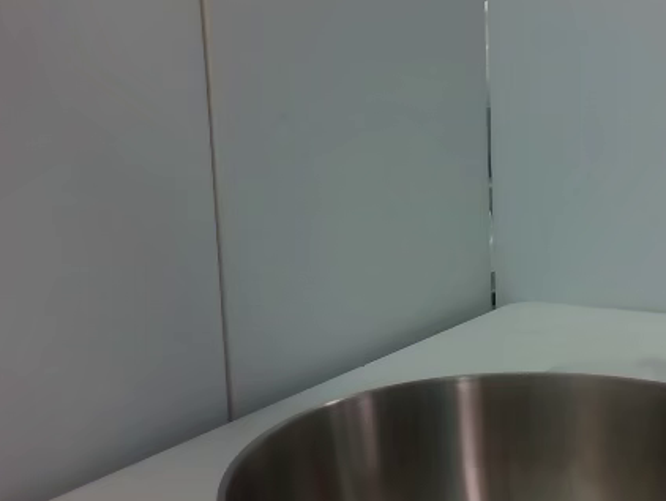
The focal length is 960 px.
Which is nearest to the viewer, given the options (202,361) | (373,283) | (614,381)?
(614,381)

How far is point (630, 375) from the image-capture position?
0.72m

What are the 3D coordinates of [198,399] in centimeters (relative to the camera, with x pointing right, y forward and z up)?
(-9.1, 65.4, -10.1)

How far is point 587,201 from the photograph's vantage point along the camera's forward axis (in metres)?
0.91

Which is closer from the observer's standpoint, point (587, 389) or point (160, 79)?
point (587, 389)

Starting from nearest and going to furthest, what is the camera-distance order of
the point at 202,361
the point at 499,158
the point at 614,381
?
1. the point at 614,381
2. the point at 202,361
3. the point at 499,158

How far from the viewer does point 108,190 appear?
58.4 cm

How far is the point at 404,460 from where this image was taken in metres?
0.40

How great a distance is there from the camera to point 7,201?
0.53 m

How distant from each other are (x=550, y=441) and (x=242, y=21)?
38.5 centimetres

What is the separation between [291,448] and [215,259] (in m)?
0.30

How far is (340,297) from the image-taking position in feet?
2.54

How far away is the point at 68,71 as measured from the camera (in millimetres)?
557

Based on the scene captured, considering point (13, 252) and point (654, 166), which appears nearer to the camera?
point (13, 252)

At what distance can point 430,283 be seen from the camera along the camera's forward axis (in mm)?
880

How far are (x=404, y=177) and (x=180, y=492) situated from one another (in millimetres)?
383

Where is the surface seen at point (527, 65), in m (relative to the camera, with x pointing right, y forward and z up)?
(0.188, 0.923, 0.178)

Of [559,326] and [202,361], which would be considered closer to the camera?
[202,361]

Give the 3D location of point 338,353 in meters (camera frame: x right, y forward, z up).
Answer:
(0.004, 0.774, -0.083)

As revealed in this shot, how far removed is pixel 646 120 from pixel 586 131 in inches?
2.23

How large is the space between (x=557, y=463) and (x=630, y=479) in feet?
0.10

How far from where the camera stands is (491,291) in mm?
977

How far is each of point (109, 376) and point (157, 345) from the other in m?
0.04
